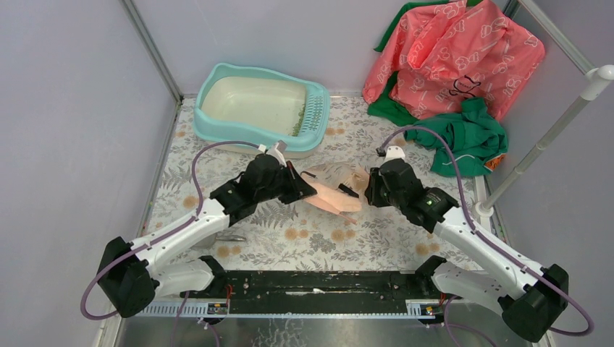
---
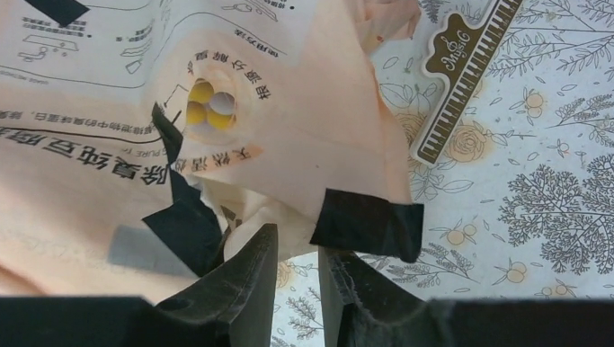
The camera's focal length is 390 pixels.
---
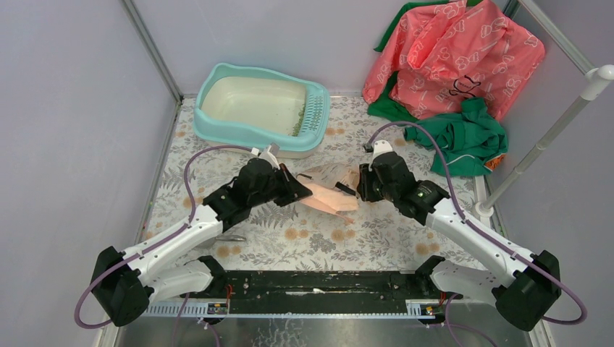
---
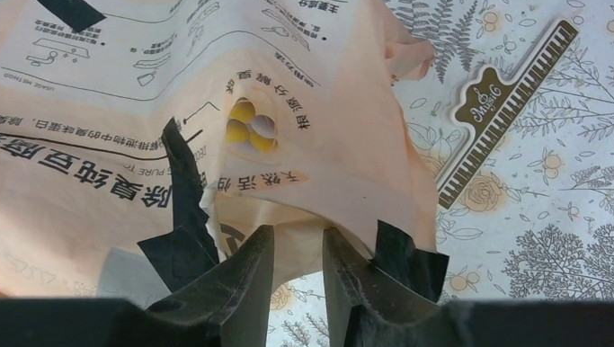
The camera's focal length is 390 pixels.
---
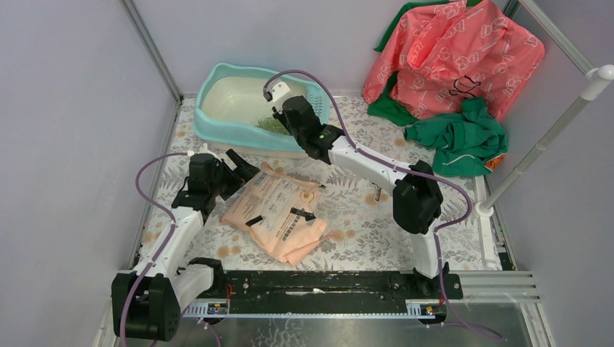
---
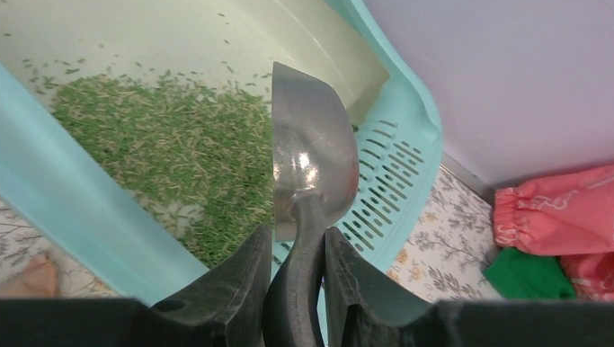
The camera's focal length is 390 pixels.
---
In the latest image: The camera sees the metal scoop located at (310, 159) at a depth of 0.16m.
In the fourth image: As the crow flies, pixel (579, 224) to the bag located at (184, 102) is 0.27m.
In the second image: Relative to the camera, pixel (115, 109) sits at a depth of 0.18m.
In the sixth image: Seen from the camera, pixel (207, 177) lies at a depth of 0.37m.
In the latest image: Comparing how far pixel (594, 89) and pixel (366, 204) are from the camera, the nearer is pixel (366, 204).
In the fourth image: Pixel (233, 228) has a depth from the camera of 0.15m.
